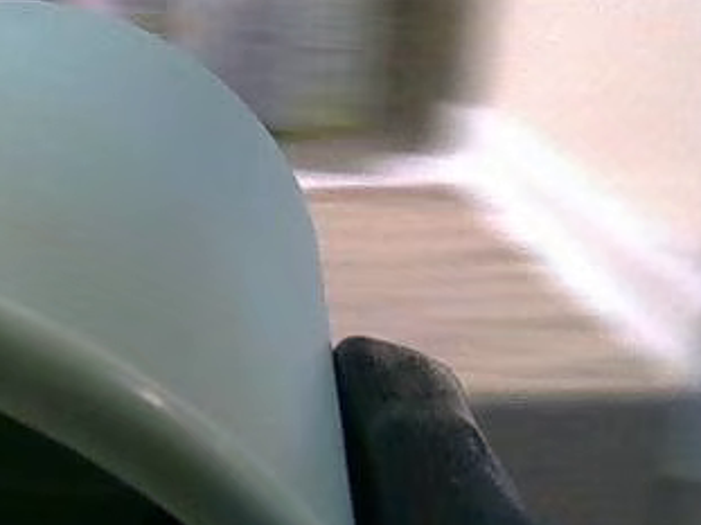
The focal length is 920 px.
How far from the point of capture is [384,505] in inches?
2.25

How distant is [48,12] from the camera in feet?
0.274

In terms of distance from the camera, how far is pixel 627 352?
14.01 inches

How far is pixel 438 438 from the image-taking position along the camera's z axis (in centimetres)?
6.3

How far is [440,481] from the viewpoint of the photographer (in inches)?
2.31

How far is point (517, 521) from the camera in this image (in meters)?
0.057

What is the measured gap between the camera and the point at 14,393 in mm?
44

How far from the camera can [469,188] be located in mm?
556

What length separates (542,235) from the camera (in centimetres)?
47.9
